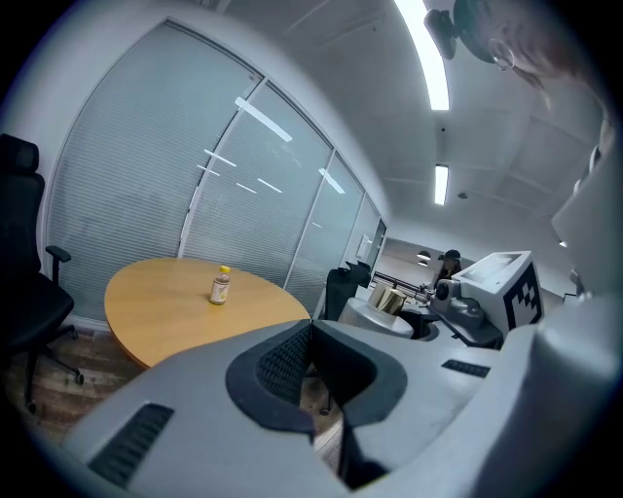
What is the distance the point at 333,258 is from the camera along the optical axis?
2.29 meters

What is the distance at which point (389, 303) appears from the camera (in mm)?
117

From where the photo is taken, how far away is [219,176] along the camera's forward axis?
931 millimetres

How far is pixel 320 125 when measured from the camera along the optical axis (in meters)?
1.38

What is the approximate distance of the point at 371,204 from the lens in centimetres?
281.7

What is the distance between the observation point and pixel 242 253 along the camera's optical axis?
1244 millimetres

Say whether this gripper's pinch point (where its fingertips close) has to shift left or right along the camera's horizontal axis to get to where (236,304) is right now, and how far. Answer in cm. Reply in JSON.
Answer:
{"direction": "left", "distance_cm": 35.9}

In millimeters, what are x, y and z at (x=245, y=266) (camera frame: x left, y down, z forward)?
(598, 145, 1293)

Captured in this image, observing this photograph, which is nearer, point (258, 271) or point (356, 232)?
point (258, 271)

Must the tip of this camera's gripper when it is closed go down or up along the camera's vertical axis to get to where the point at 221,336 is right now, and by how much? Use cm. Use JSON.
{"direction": "down", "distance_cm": 23.3}

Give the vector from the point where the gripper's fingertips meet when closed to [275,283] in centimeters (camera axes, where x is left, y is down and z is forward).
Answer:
(39.6, 32.0, 149.6)

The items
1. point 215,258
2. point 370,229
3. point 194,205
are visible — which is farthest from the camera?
point 370,229

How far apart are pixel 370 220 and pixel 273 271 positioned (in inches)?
92.99

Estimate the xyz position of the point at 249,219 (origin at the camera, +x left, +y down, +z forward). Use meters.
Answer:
(0.526, -0.270, 1.206)

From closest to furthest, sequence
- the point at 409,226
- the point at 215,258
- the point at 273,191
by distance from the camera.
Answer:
the point at 215,258
the point at 273,191
the point at 409,226

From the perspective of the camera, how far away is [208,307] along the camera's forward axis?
0.52m

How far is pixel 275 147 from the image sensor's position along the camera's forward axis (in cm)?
116.4

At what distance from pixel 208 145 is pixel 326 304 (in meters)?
1.45

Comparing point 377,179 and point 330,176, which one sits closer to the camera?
point 330,176

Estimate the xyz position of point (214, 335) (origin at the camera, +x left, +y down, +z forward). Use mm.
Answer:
(316, 280, 396)

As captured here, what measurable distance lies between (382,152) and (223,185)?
10.239 feet

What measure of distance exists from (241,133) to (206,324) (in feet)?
4.27

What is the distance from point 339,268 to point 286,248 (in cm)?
68.0

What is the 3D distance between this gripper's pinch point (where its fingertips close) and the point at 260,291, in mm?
875

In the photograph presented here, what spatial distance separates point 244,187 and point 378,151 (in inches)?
111.85

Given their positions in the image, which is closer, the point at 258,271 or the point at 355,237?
the point at 258,271

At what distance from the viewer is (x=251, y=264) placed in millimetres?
1328
